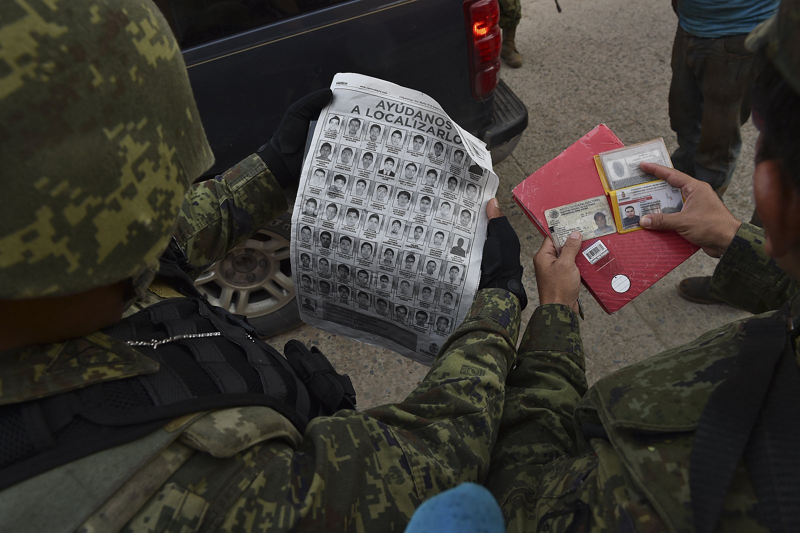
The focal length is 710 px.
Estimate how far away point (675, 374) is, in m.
0.58
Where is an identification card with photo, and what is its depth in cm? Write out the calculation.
Location: (631, 161)
Endpoints: (605, 173), (666, 150)
Apparent size = √((666 - 605)² + (173 - 150)²) = 65 px
Actual size ≈ 8.3 cm
Depth = focal length × actual size / apparent size = 710 × 8.3 / 65 = 90.7 cm
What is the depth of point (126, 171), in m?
0.51
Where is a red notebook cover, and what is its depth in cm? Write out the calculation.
Location: (623, 249)
Endpoints: (551, 161), (649, 286)
Apparent size = √((649 - 551)² + (286 - 161)²) = 159 px
Actual size ≈ 19.0 cm
Depth = focal length × actual size / apparent size = 710 × 19.0 / 159 = 84.8 cm
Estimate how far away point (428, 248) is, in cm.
81.4
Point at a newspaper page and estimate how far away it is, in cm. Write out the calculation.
Location: (390, 217)
Endpoints: (387, 83), (390, 347)
Apparent size = √((390 - 387)² + (347 - 83)²) = 264 px
Actual size ≈ 31.4 cm
Depth = focal length × actual size / apparent size = 710 × 31.4 / 264 = 84.4 cm
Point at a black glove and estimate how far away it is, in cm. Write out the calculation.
Location: (293, 138)
Endpoints: (275, 178), (315, 90)
Apparent size = √((315 - 275)² + (178 - 90)²) = 97 px
Actual size ≈ 11.6 cm
Depth = focal length × actual size / apparent size = 710 × 11.6 / 97 = 84.9 cm
